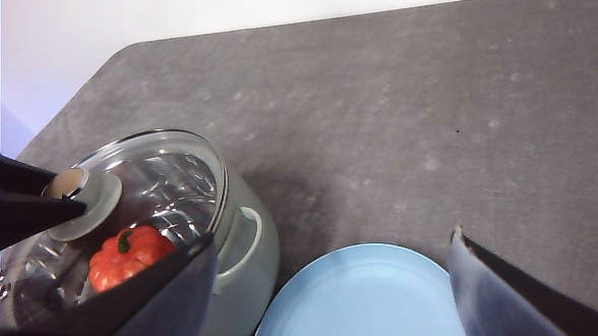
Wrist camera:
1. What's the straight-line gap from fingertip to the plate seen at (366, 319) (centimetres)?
31.2
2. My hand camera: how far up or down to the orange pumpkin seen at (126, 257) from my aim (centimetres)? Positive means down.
17.0
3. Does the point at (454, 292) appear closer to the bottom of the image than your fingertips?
yes
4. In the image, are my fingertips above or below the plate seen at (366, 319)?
above
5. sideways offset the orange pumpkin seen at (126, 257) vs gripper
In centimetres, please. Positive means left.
19.1
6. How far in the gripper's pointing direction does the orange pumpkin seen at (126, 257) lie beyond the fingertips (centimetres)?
24.9
